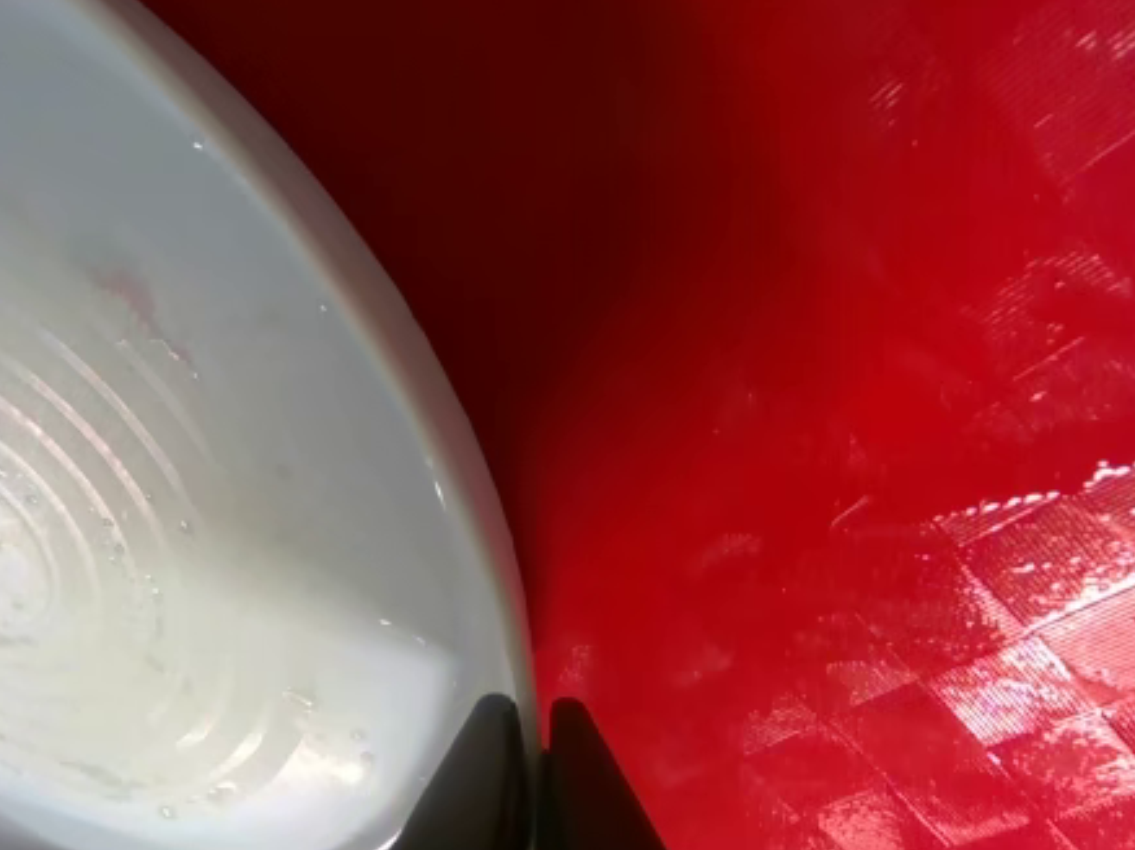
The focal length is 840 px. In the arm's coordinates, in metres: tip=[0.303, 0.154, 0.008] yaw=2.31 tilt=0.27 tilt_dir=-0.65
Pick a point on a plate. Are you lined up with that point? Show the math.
Plate: at (47, 485)
Where the gripper would land: (557, 654)
Offset right in the picture ≈ -0.068 m
Offset up in the picture ≈ 0.017 m
Picture right, in the arm's axes = (cos(yaw), sin(yaw)) = (cos(2.31), sin(2.31)) = (-0.674, 0.739)
Picture up, in the arm's axes = (-sin(yaw), cos(yaw)) = (-0.739, -0.674)
Move = offset right * picture right + offset up * picture up = -0.068 * (-0.674, 0.739) + 0.017 * (-0.739, -0.674) = (0.033, -0.062) m
Goal = tip + move = (0.303, 0.154) + (0.033, -0.062) = (0.336, 0.092) m
Length of the move = sqrt(0.033^2 + (-0.062)^2) = 0.070 m
Lined up (within 0.02 m)? 0.070 >= 0.02, so no
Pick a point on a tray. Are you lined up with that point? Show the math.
Tray: at (952, 356)
Where the gripper would land: (557, 654)
Offset right in the picture ≈ 0.036 m
Offset up in the picture ≈ 0.046 m
Picture right, in the arm's axes = (cos(yaw), sin(yaw)) = (cos(2.31), sin(2.31)) = (-0.674, 0.739)
Picture up, in the arm's axes = (-sin(yaw), cos(yaw)) = (-0.739, -0.674)
Move = offset right * picture right + offset up * picture up = 0.036 * (-0.674, 0.739) + 0.046 * (-0.739, -0.674) = (-0.058, -0.004) m
Goal = tip + move = (0.303, 0.154) + (-0.058, -0.004) = (0.245, 0.150) m
Length of the move = sqrt((-0.058)^2 + (-0.004)^2) = 0.058 m
Lined up (within 0.02 m)? 0.058 >= 0.02, so no
